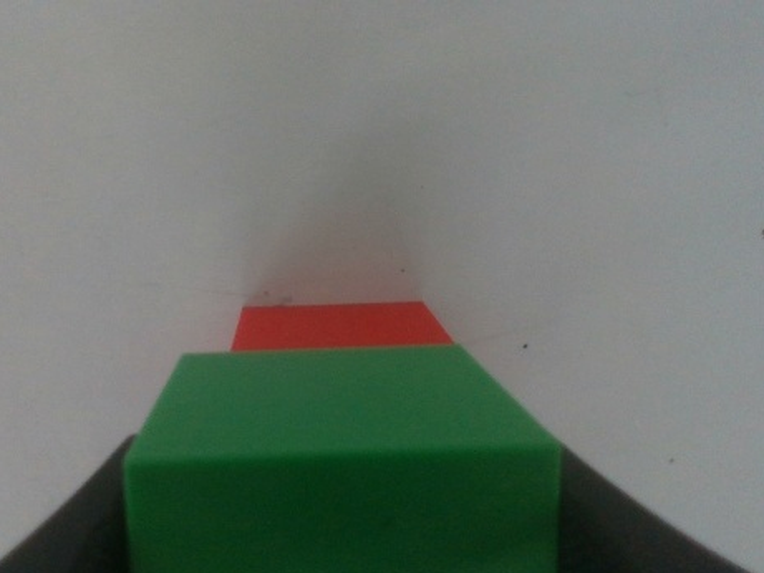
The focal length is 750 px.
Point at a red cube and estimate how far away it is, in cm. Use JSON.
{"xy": [340, 325], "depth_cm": 18.8}
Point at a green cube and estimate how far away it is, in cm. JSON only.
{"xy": [343, 464], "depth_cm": 9.1}
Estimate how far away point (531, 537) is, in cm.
9.4
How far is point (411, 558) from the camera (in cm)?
9.3
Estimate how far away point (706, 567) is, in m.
0.076
